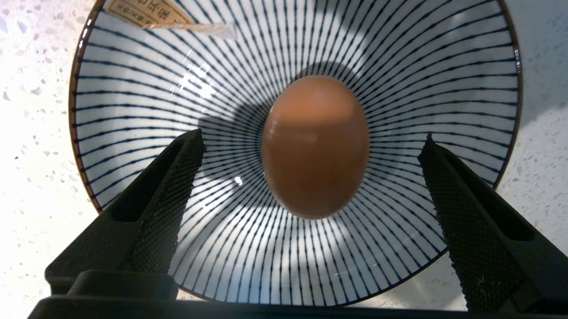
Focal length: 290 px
Operator: Which one is more distant from the lens: pixel (364, 50) or pixel (265, 220)?
Robot: Pixel (265, 220).
Operator: Can you tell how far the striped bowl at (133, 88) is from the camera? A rough figure will do.
Robot: 12 cm.
Operator: How far back from the lens is pixel (167, 121)? A rough figure will do.
Robot: 13 cm.
Operator: Roughly how much farther back than pixel (118, 249) is pixel (203, 19)? A rough figure will do.
Robot: 5 cm.
Operator: How far away does pixel (378, 169) sit from the point where this was shot? A rough figure will do.
Robot: 15 cm.
